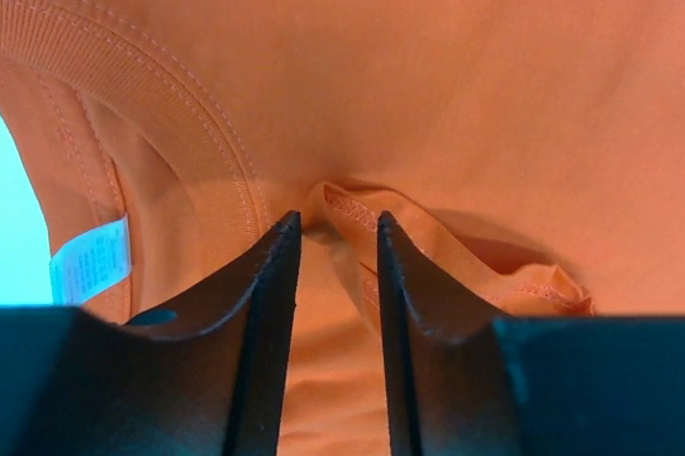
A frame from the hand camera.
### How wide is the white size label, so I know how far to open the claw?
0.027m

### depth from camera for the white size label
0.159m

### Guess how far the orange cloth is from the lens.
0.143m

